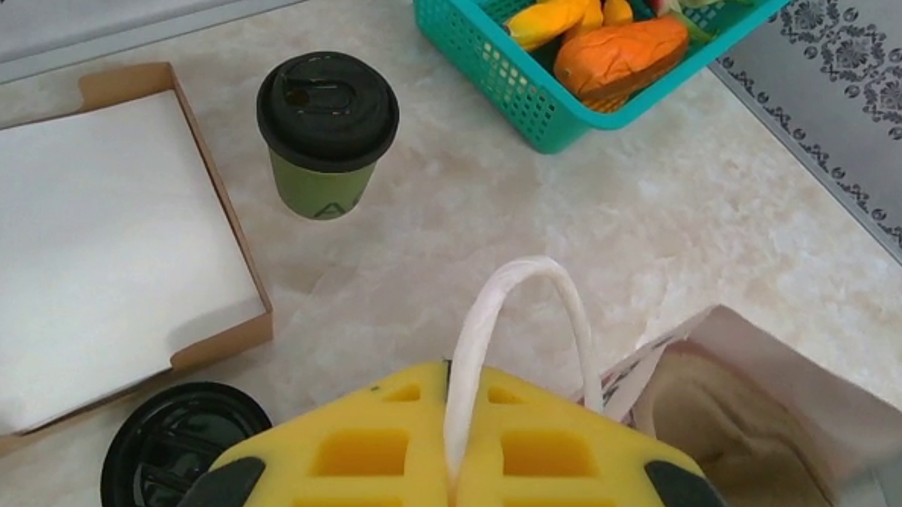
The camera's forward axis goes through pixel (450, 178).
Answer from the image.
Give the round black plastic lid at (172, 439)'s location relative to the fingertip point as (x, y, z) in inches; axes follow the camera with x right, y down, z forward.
(-6.3, 4.5, 9.6)
